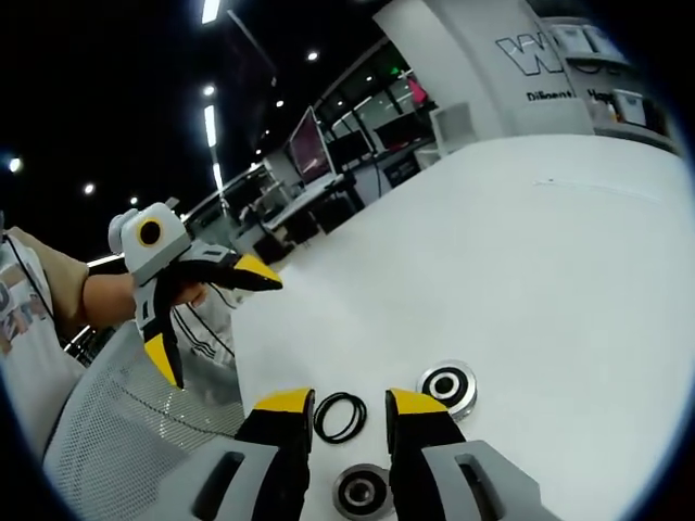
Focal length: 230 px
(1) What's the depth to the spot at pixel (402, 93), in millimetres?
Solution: It's about 2505 millimetres away.
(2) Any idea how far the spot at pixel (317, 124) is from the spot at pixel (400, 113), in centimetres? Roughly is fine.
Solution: Roughly 314 centimetres.
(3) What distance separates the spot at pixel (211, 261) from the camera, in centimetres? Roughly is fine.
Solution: Roughly 19 centimetres.
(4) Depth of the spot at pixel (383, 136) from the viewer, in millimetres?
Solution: Roughly 2865 millimetres from the viewpoint.
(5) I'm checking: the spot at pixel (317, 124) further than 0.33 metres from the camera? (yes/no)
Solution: yes
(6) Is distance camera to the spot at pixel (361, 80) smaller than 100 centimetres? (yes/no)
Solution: no
